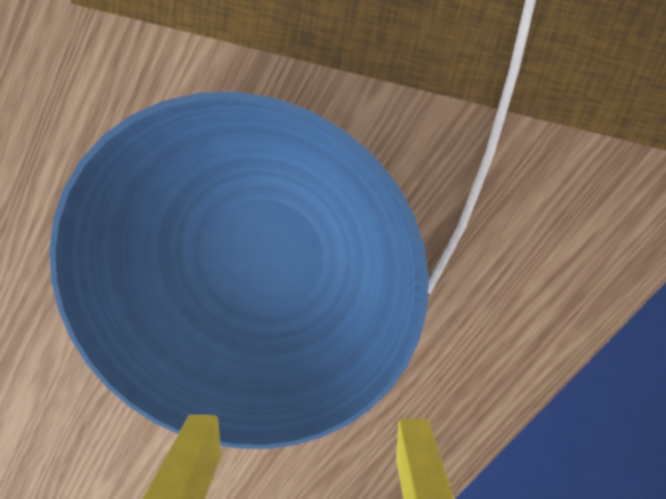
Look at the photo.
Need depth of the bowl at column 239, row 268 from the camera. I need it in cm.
roughly 24.8 cm

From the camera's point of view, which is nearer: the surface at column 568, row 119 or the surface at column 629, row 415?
the surface at column 568, row 119

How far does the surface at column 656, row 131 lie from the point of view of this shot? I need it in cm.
roughly 21.8 cm

